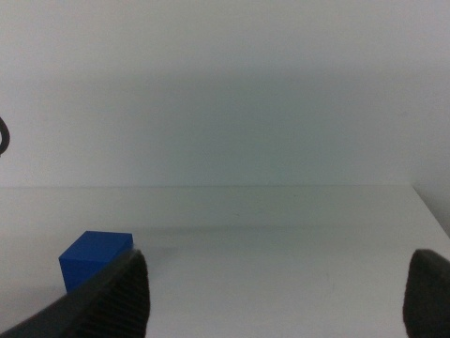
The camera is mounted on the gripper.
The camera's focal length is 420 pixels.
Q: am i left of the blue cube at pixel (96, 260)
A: no
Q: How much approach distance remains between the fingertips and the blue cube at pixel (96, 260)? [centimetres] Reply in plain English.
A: Something like 23.4 centimeters.
